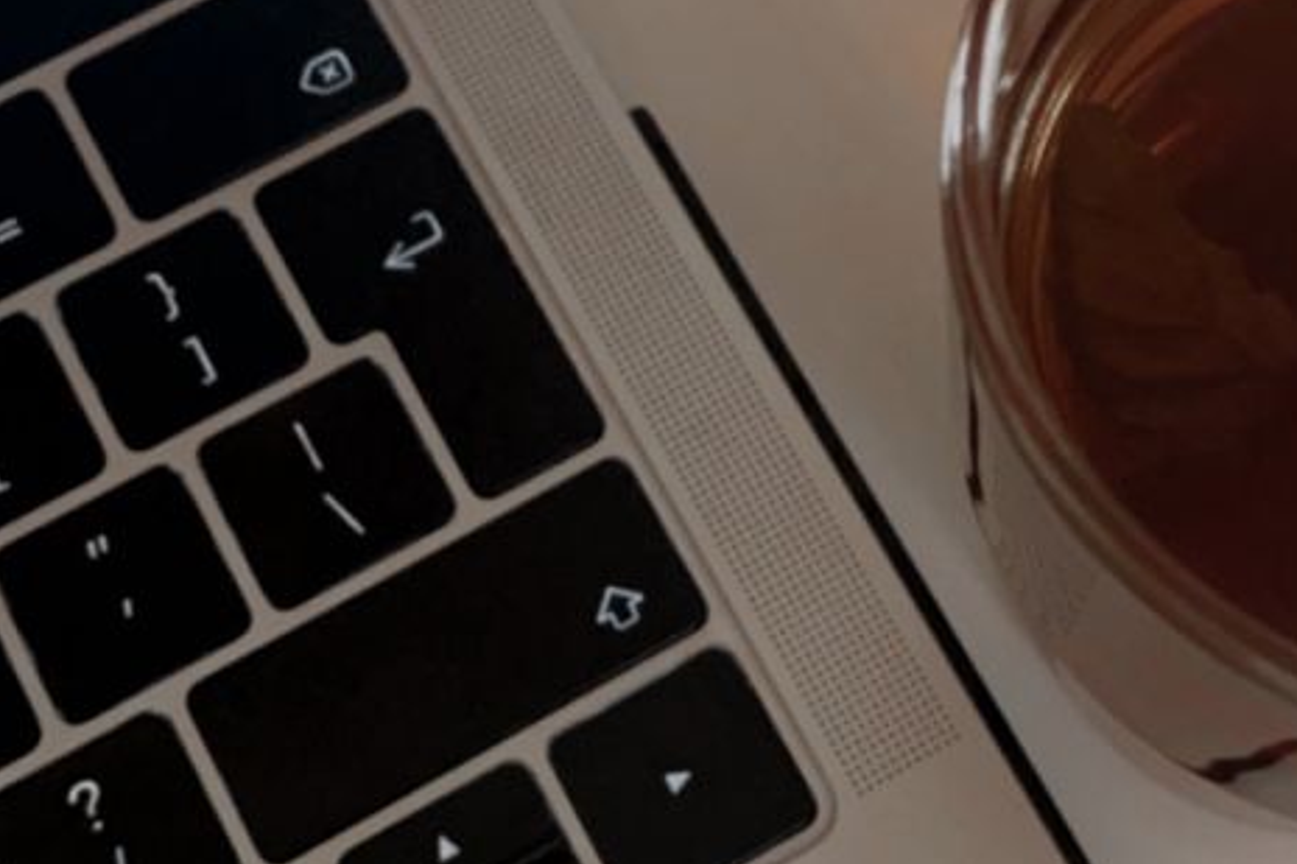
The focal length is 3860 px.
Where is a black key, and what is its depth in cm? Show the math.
Location: (443, 658)
Edges: (227, 778), (663, 538)
Apparent size = √((663 - 227)² + (778 - 538)²) = 498 px
Real size ≈ 4.1 cm
Distance = focal length × real size / apparent size = 3860 × 4.1 / 498 = 31.8 cm
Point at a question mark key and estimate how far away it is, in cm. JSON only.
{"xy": [110, 845], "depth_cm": 31.0}
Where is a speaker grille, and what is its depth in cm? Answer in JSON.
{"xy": [638, 286], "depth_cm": 32.6}
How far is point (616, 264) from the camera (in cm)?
32.7
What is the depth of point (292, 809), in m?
0.310
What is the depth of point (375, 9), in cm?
33.5
